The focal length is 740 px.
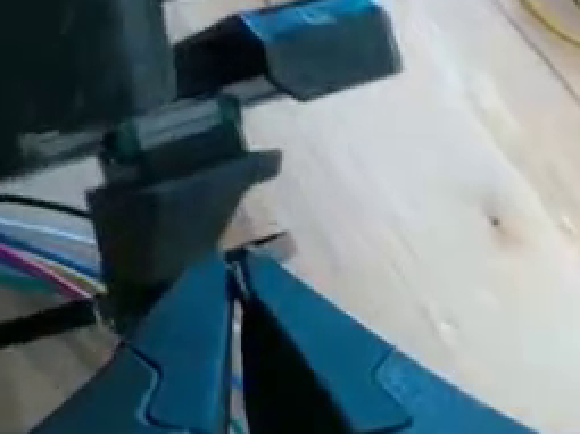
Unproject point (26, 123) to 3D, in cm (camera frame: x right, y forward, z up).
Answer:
(-3.0, 8.1, 1.1)

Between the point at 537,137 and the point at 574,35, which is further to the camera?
the point at 574,35

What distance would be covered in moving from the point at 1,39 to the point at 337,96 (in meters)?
0.194

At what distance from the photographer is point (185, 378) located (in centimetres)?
6.8

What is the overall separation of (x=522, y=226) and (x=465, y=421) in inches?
8.05

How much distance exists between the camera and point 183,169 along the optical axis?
0.138m

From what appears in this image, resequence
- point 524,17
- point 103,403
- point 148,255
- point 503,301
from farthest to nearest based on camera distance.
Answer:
1. point 524,17
2. point 503,301
3. point 148,255
4. point 103,403

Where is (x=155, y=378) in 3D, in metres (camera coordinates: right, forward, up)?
(-0.012, 0.067, -0.015)

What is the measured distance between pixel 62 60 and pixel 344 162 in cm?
17.6

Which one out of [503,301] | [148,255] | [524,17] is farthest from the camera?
[524,17]

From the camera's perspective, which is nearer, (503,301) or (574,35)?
(503,301)

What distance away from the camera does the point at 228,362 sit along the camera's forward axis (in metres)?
0.075

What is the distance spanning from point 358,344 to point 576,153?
9.01 inches

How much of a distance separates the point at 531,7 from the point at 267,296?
267 millimetres

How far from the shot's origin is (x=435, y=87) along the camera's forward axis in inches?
11.00

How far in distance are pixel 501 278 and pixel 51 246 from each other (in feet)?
0.459

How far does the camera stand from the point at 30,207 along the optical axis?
20.7cm

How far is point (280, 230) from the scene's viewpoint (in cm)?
23.0

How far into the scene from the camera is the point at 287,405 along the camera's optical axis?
8.0cm

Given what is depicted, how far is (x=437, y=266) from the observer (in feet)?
0.792

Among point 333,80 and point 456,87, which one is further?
point 456,87

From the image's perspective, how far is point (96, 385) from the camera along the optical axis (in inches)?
2.57

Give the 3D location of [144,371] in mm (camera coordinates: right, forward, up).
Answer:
(-14, 68, -14)
